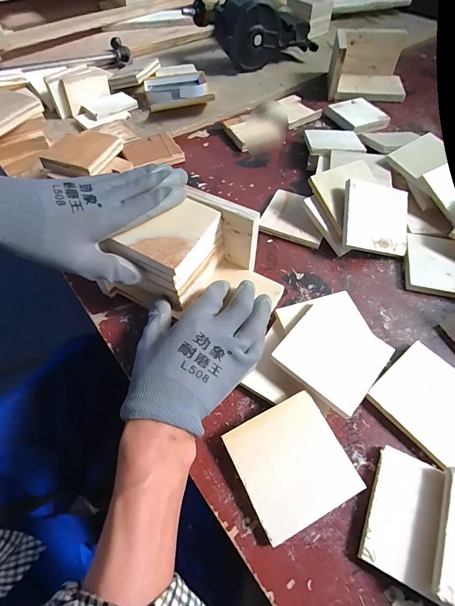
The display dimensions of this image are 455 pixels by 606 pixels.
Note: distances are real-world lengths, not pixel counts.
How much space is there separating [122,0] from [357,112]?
75.6cm

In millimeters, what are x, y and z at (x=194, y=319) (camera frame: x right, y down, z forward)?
(-30, 15, 280)

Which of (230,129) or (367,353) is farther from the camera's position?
(230,129)

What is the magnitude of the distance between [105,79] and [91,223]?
0.514 m

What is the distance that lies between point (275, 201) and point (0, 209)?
339 mm

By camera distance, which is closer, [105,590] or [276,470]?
[105,590]

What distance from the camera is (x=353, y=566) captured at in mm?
242

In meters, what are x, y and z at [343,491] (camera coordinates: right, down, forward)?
(0.096, 0.156, 0.255)

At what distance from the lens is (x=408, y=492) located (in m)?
0.259

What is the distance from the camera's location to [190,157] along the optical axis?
547mm

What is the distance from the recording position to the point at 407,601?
0.760 ft

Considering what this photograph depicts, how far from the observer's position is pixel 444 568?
221mm

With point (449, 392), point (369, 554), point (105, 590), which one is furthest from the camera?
point (449, 392)

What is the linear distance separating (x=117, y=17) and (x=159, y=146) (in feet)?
1.798

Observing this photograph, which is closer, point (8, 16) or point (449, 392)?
point (449, 392)

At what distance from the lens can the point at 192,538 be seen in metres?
0.376

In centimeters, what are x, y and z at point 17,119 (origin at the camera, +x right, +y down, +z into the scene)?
(-32.0, -28.1, 47.1)

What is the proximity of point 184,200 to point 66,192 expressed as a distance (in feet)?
0.378

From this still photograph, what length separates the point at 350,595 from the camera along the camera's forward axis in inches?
9.21

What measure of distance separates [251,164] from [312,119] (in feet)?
0.622

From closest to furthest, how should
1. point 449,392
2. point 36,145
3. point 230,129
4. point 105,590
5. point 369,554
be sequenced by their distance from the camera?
point 105,590 → point 369,554 → point 449,392 → point 36,145 → point 230,129

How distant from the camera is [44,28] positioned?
707 mm

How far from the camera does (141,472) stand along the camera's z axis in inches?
8.88
